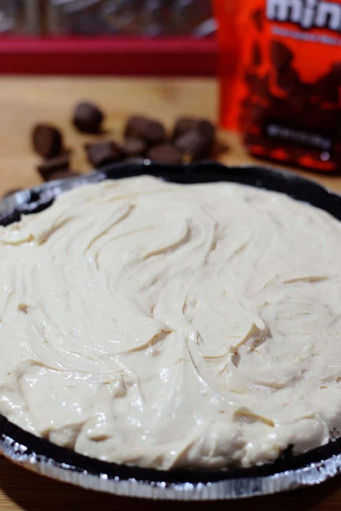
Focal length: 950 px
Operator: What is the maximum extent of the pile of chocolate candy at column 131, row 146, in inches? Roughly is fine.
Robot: 5 in
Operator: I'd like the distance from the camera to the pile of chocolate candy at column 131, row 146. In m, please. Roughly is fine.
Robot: 0.70 m
